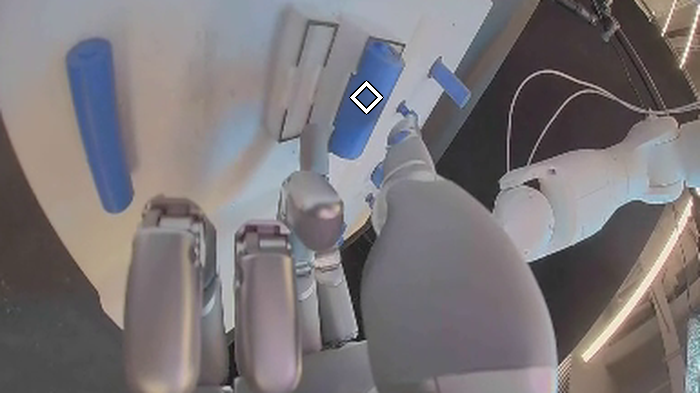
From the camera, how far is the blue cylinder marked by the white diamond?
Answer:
0.131m.
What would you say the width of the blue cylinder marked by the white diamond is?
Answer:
0.022m.
